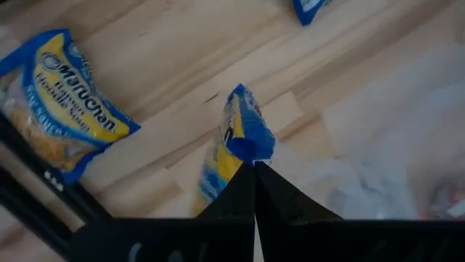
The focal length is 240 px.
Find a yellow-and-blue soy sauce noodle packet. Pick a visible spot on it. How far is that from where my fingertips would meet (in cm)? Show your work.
Where the fingertips would meet: at (255, 174), depth ~ 11.0 cm
Yellow-and-blue soy sauce noodle packet: at (68, 122), depth ~ 24.8 cm
Ahead = object depth - fingertip depth = 24.8 - 11.0 = 13.8 cm
Right of the fingertips ~ -18.6 cm
Down from the fingertips ~ -3.0 cm
Straight-line distance = sqrt(ahead**2 + right**2 + down**2) = sqrt(13.8**2 + (-18.6)**2 + (-3.0)**2) = 23.4 cm
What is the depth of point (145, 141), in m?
0.312
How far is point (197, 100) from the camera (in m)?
0.310
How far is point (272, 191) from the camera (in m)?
0.075
